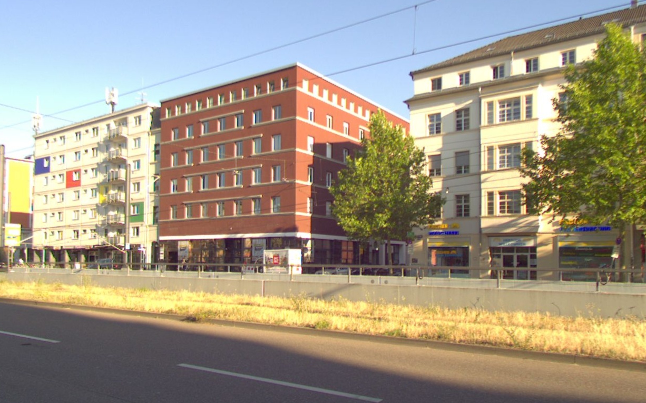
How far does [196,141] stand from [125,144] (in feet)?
48.7

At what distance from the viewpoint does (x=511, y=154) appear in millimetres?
40666

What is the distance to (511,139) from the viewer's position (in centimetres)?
4060

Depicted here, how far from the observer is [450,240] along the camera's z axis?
43.0m

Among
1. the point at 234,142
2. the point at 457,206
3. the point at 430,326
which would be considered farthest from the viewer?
the point at 234,142

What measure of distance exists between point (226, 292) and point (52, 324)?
668 cm

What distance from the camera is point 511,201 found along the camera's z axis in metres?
40.3

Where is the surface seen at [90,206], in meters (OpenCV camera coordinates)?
(-32.66, 0.62, 71.57)

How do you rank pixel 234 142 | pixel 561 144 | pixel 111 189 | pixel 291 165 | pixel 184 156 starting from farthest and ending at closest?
pixel 111 189 → pixel 184 156 → pixel 234 142 → pixel 291 165 → pixel 561 144

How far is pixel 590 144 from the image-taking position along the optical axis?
3032 centimetres

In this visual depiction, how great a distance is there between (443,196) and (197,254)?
31.3 meters

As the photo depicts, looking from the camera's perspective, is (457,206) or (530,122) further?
(457,206)

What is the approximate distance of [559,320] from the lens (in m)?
11.3

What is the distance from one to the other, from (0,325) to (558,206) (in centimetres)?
2954

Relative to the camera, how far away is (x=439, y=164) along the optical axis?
44.4 metres

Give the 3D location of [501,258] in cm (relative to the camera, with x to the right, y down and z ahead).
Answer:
(1371, 434, 4162)

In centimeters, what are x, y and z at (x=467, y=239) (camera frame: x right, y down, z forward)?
(1130, 292, 4227)

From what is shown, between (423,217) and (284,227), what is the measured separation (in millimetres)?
17729

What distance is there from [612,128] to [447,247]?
52.1ft

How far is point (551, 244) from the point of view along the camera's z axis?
1535 inches

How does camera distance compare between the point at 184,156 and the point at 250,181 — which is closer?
the point at 250,181

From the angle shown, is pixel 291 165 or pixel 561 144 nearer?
pixel 561 144

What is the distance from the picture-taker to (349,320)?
35.0ft
